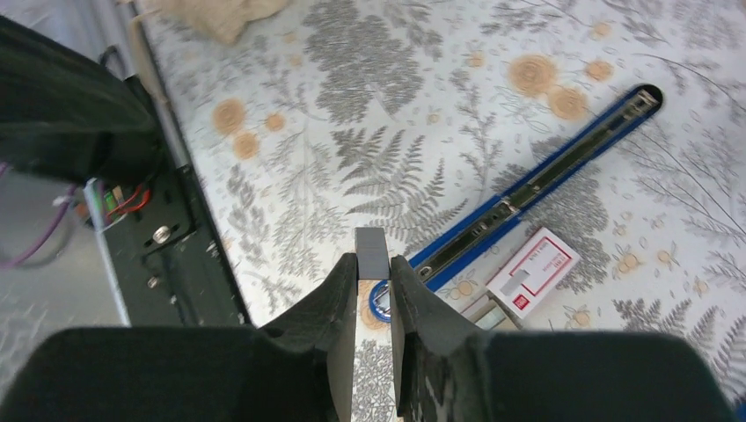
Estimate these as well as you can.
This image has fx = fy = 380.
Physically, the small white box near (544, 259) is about 69 mm in length.
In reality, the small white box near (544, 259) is 38 mm wide.
